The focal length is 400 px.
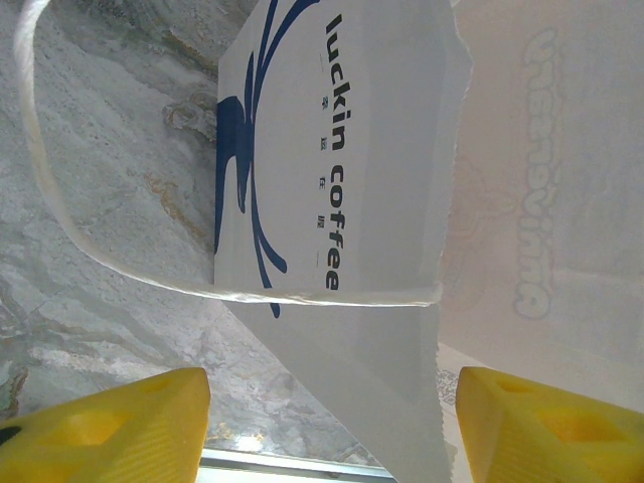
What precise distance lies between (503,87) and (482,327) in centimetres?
14.9

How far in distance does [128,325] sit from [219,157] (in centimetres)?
16.4

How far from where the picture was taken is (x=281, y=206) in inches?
7.99

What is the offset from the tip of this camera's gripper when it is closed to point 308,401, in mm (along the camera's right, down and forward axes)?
(-22, 140, 337)

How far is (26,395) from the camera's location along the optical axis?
1.008 feet

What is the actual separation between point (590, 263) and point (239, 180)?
213mm

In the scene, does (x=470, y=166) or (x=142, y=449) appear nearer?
(x=142, y=449)

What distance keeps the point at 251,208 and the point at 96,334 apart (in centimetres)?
18.9

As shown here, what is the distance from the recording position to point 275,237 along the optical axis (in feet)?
0.69

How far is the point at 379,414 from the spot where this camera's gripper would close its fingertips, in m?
0.04

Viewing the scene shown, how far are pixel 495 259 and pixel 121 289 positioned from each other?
0.29 m

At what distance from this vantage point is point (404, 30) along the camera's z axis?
0.375 feet

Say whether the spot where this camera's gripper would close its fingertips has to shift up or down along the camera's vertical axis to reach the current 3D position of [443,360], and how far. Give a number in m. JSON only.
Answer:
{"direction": "down", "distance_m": 0.043}

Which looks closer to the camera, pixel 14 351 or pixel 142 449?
pixel 142 449

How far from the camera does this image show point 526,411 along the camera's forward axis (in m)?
0.07

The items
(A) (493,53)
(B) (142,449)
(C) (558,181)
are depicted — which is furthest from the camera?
(A) (493,53)

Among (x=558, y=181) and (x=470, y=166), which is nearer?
(x=558, y=181)

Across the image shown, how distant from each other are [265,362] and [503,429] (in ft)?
1.17

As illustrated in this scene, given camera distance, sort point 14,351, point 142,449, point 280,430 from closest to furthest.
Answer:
1. point 142,449
2. point 14,351
3. point 280,430

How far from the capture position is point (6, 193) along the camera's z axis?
287mm

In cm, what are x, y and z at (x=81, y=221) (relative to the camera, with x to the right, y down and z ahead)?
(-19.5, -1.6, 31.0)

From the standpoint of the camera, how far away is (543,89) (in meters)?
0.22

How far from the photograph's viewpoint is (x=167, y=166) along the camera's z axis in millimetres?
336

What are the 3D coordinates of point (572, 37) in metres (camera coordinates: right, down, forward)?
(0.131, -0.109, 0.208)

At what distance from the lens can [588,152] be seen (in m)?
0.19

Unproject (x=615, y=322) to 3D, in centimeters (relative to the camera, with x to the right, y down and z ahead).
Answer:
(12.9, 3.6, 17.5)

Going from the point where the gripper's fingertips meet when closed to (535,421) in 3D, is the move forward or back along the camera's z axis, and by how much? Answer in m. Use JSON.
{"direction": "back", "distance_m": 0.028}
